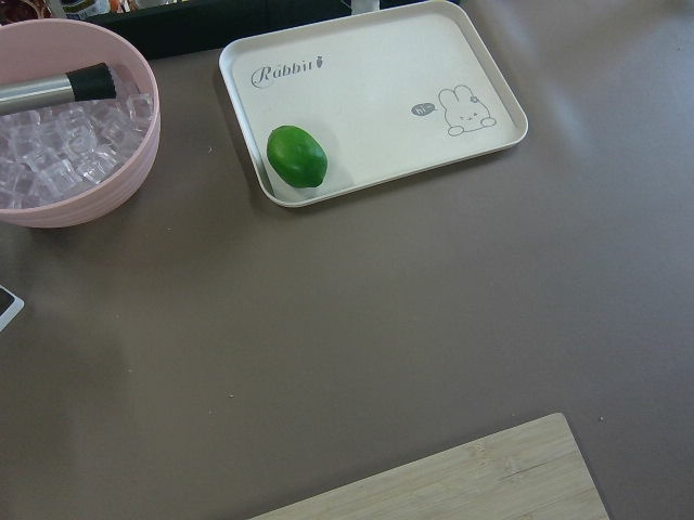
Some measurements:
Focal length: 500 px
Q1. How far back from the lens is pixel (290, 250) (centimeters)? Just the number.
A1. 49.3

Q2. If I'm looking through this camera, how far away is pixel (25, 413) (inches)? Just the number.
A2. 16.4

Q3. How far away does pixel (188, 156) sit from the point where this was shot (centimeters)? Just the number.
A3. 52.3

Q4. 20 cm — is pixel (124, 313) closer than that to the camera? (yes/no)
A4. no

